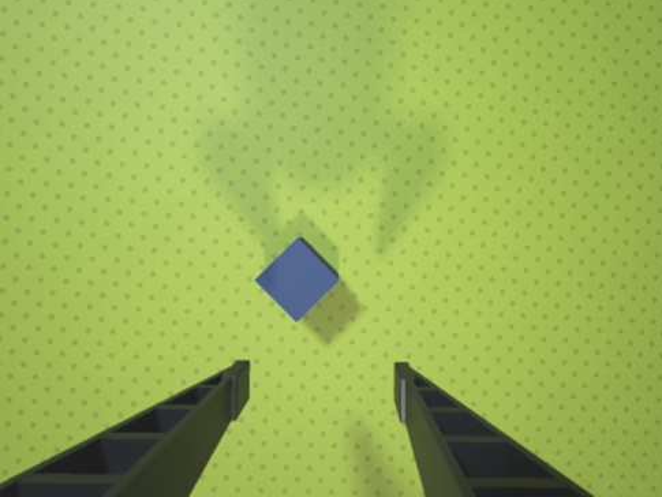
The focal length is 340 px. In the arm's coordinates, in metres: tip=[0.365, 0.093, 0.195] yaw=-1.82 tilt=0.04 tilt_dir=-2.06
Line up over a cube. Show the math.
Cube: at (298, 279)
Spot straight below the gripper: (327, 315)
Offset right in the picture ≈ -0.019 m
Offset up in the picture ≈ 0.032 m
Picture right, in the arm's axes = (cos(yaw), sin(yaw)) = (cos(-1.82), sin(-1.82)) = (-0.247, -0.969)
Picture up, in the arm's axes = (-sin(yaw), cos(yaw)) = (0.969, -0.247)
Move = offset right × picture right + offset up × picture up = -0.019 × (-0.247, -0.969) + 0.032 × (0.969, -0.247) = (0.036, 0.011) m
New position = tip + move = (0.365, 0.093) + (0.036, 0.011) = (0.401, 0.104) m
Length of the move = √(0.036² + 0.011²) = 0.038 m
Lined up already (within 0.02 m)? 0.038 ≥ 0.02, so no
